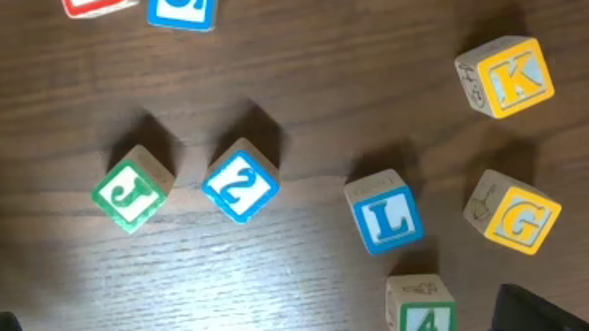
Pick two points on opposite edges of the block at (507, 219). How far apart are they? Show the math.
Physical size ≈ 3.2 cm
Edges: (497, 241), (525, 184)
Size in pixels = √((525 - 497)² + (241 - 184)²) = 64 px
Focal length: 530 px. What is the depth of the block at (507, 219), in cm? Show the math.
Distance = focal length · physical size / size in pixels = 530 · 3.2 / 64 = 26.5 cm
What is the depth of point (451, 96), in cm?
28.1
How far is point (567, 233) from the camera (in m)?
0.299
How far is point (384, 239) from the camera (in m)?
0.269
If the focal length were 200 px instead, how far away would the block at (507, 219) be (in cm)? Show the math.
Distance = focal length · physical size / size in pixels = 200 · 3.2 / 64 = 10.0 cm
